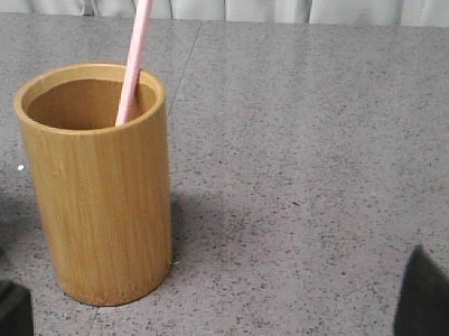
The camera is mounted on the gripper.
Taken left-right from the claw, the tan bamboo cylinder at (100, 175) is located 5.6 centimeters to the left.
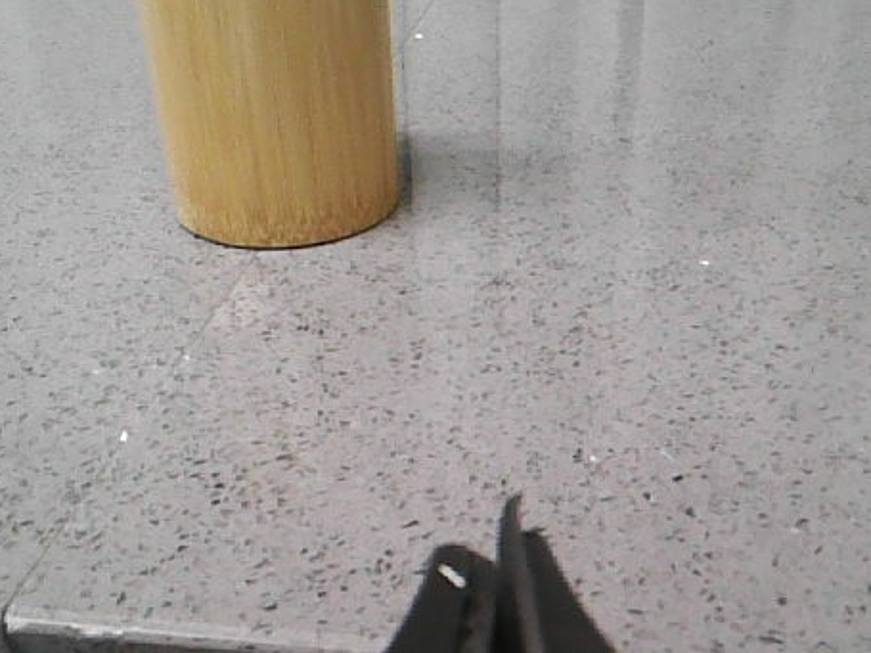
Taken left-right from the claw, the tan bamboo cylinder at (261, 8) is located 6.6 centimeters to the left.
